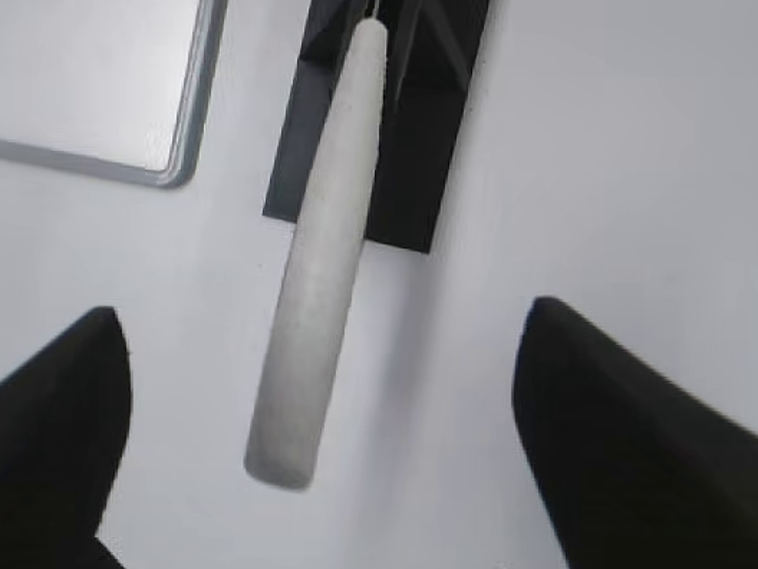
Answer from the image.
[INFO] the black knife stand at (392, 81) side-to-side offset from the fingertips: Right 2.1 cm
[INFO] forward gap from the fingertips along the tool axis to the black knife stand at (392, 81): 9.7 cm
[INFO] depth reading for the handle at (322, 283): 18.3 cm
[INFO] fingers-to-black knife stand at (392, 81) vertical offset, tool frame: Up 2.4 cm
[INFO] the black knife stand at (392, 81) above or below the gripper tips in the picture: Above
